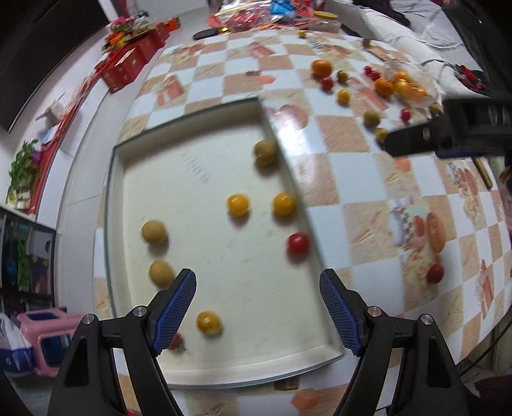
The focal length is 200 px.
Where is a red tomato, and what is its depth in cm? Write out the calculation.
Location: (297, 243)
Endpoints: (298, 232), (298, 255)
Size in pixels = 255 - 232 = 23 px
Actual size ≈ 2.0 cm
Depth = focal length × actual size / size in pixels = 200 × 2.0 / 23 = 17.4 cm
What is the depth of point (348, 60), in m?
0.284
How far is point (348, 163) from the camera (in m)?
0.211
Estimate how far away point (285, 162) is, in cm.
18.1
